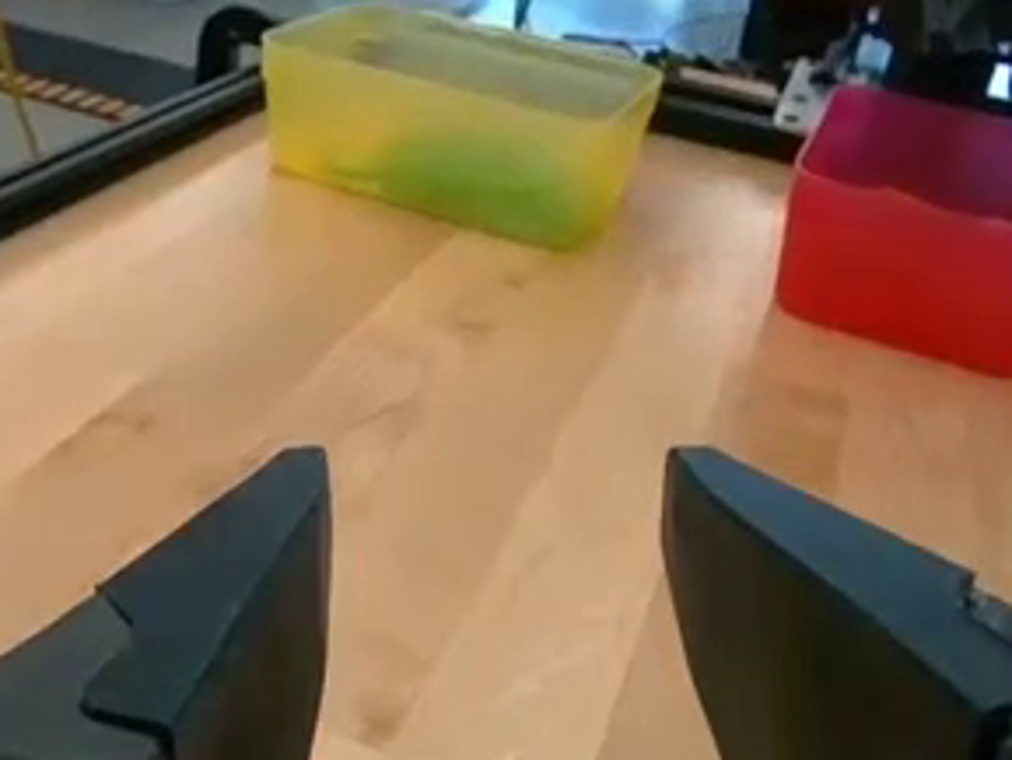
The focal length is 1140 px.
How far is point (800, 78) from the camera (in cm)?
70.8
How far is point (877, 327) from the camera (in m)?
0.488
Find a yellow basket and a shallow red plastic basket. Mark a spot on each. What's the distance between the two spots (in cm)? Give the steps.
Yellow basket: pixel (449, 117), depth ≈ 53.7 cm
Shallow red plastic basket: pixel (950, 232), depth ≈ 46.2 cm
Difference in the image plane ≈ 21.0 cm
Depth difference = 53.7 - 46.2 = 7.5 cm
Straight-line distance = √(difference in the image plane² + depth difference²) = √(21.0² + 7.5²) = 22.3 cm
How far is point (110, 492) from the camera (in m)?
0.335
